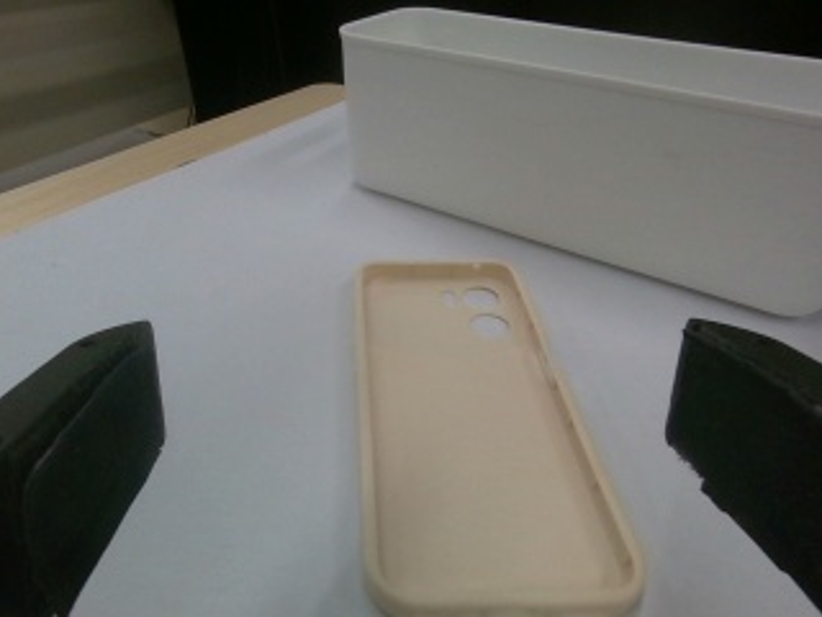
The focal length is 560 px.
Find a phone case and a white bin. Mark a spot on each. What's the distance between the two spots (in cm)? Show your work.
Phone case: pixel (479, 425), depth ≈ 20.9 cm
White bin: pixel (633, 155), depth ≈ 25.3 cm
Gap in the image plane ≈ 13.9 cm
Depth gap = 25.3 − 20.9 = 4.4 cm
Distance = √(gap in the image plane² + depth gap²) = √(13.9² + 4.4²) = 14.6 cm
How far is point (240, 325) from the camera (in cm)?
25.2
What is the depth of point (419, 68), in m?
0.287
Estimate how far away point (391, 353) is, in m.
0.240
